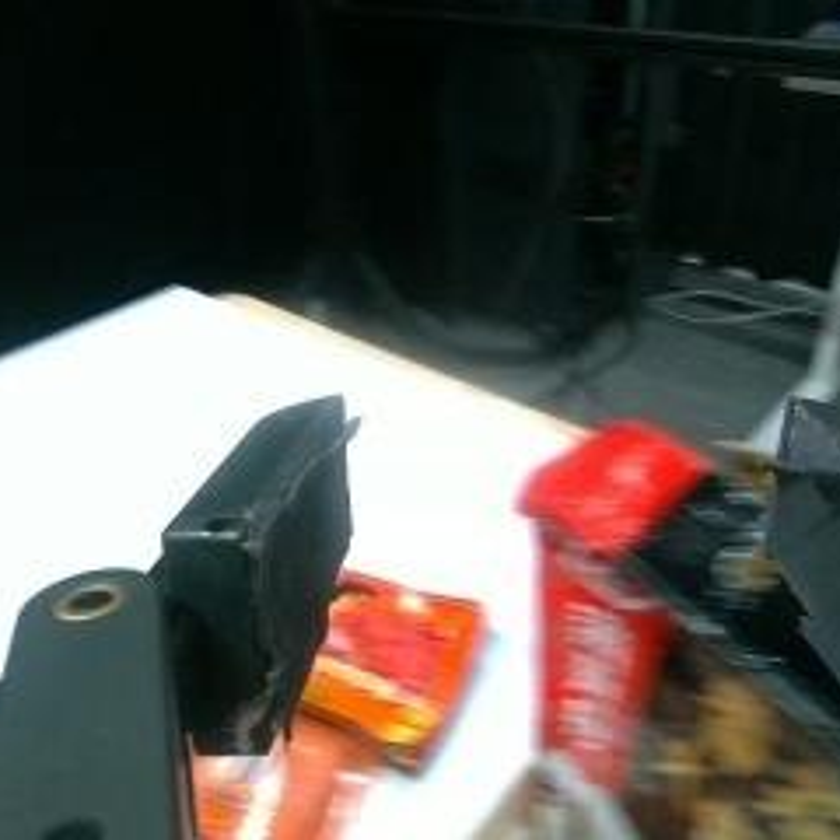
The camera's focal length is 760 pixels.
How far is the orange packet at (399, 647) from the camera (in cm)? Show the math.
Physical size ~ 7.5 cm
Opposite edges: (370, 737), (417, 594)
Size in the image = sqrt((417 - 370)**2 + (737 - 594)**2) = 151 px
Depth = focal length * physical size / size in the image = 760 * 7.5 / 151 = 37.7 cm
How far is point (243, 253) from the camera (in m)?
1.641
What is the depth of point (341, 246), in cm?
167.6
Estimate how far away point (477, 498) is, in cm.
48.5
